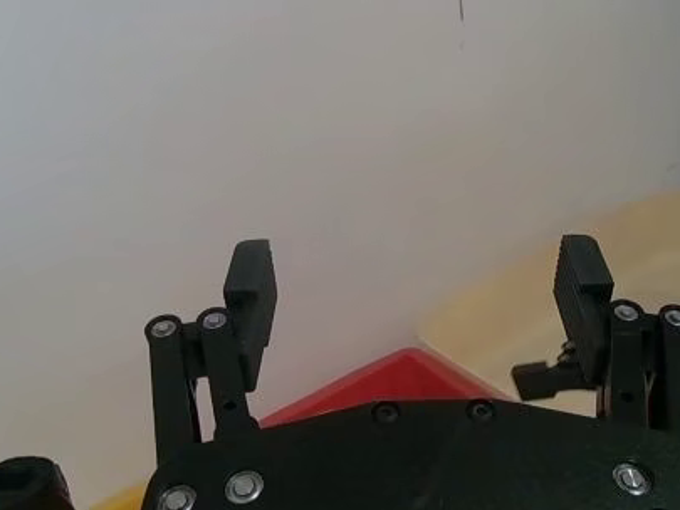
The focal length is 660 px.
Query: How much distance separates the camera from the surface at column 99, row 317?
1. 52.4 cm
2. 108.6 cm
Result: 1. 52.4 cm
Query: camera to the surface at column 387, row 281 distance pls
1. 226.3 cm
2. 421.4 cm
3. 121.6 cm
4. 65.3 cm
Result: 4. 65.3 cm
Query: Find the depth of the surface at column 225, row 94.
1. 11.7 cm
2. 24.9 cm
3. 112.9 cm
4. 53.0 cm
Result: 4. 53.0 cm
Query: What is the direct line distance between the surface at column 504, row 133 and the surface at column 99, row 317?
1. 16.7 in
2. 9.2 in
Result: 1. 16.7 in
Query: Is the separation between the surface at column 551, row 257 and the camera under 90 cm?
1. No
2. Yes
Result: 2. Yes
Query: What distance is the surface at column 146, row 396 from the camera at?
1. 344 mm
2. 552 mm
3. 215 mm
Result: 2. 552 mm
